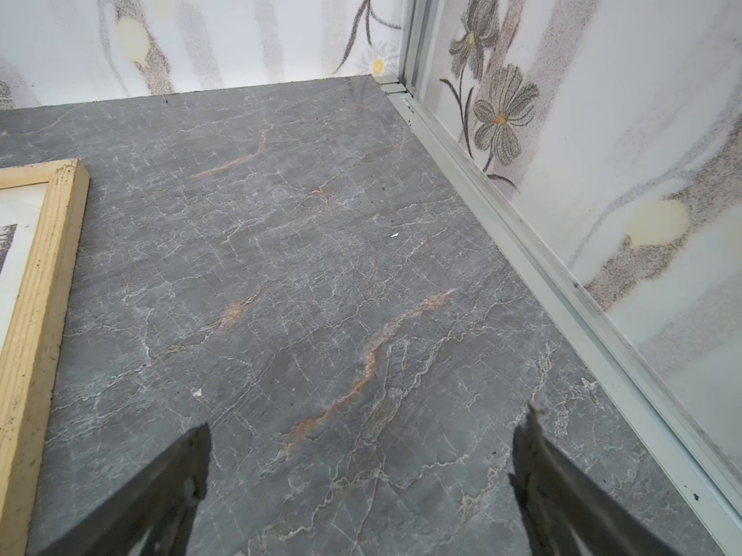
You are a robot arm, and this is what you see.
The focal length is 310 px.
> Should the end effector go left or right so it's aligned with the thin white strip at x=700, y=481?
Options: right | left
right
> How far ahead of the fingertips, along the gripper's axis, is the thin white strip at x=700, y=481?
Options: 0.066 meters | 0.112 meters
0.066 meters
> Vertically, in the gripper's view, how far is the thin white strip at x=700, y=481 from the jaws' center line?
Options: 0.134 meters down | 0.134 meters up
0.134 meters down
